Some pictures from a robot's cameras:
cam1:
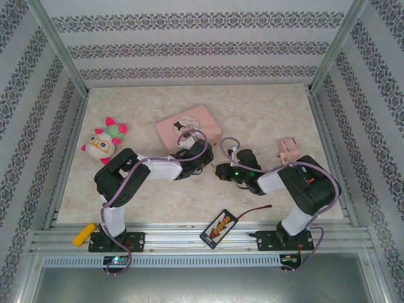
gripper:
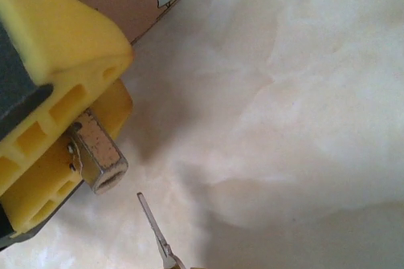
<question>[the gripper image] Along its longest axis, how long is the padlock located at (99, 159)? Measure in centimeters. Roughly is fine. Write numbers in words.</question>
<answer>Two centimetres</answer>
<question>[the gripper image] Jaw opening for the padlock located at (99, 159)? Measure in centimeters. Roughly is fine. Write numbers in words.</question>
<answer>One centimetre</answer>
